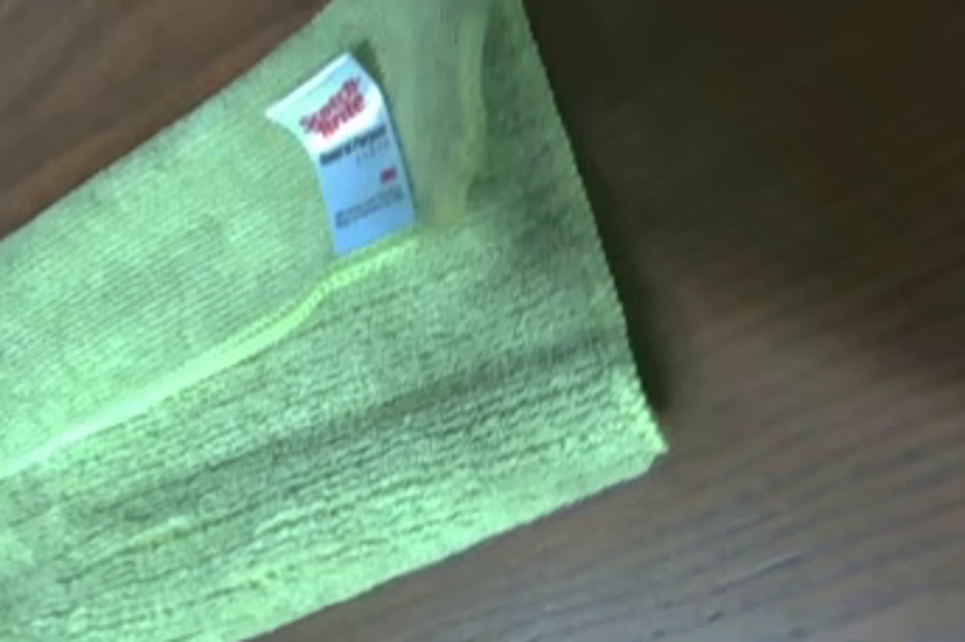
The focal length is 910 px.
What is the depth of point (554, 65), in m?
0.18
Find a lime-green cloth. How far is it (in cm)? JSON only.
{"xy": [189, 421], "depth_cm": 21.6}
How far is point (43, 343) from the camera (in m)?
0.23
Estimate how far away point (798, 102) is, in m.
0.17
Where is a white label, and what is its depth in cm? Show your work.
Position in the image: (332, 113)
Opposite edges: (313, 80), (389, 233)
Size in pixels = √((389 - 313)² + (233 - 80)²) = 171 px
Actual size ≈ 3.6 cm
Distance = focal length × actual size / size in pixels = 910 × 3.6 / 171 = 19.2 cm
